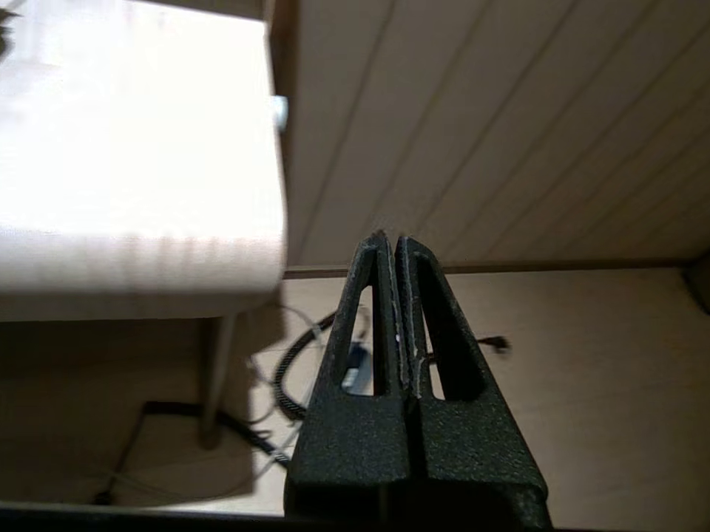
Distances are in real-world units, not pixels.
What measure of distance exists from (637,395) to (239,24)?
1351mm

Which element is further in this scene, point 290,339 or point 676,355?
point 676,355

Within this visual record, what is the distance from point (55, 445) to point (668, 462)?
1.38m

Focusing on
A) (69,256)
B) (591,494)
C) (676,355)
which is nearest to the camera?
(69,256)

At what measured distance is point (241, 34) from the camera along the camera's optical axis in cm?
34.4

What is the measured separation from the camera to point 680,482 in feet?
3.88

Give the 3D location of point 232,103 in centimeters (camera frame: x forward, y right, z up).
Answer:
(30.8, -8.0, 10.6)

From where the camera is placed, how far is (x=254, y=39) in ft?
1.14

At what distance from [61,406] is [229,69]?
790 mm

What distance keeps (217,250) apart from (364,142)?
53.0 centimetres

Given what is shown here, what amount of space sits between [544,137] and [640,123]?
181mm

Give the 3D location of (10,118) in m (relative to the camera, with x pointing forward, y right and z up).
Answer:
(0.253, -0.188, 0.080)

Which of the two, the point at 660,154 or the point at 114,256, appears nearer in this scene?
the point at 114,256

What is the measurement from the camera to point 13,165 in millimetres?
240

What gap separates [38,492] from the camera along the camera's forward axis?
77.9 cm

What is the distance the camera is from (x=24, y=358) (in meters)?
0.86

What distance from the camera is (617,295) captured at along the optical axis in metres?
1.42

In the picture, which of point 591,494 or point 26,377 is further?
point 591,494

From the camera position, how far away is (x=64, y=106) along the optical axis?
0.27 m

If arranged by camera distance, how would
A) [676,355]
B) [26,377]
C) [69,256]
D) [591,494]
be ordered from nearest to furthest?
1. [69,256]
2. [26,377]
3. [591,494]
4. [676,355]

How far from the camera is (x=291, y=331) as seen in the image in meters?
1.03

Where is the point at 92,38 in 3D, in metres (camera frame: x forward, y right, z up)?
(0.298, -0.168, 0.146)

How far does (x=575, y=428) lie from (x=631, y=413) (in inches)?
7.52
